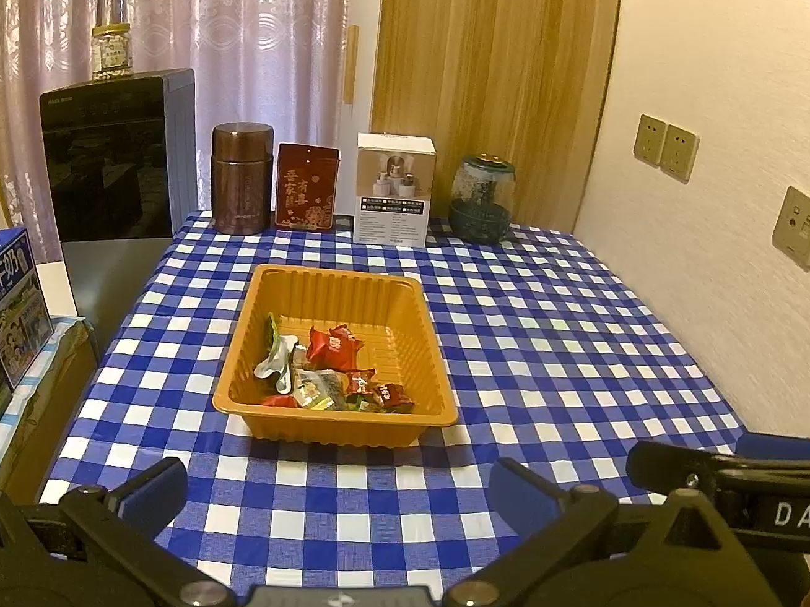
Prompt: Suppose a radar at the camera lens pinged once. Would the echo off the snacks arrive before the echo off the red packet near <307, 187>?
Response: Yes

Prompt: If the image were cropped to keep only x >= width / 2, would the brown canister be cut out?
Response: Yes

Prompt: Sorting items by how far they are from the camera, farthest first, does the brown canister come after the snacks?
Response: No

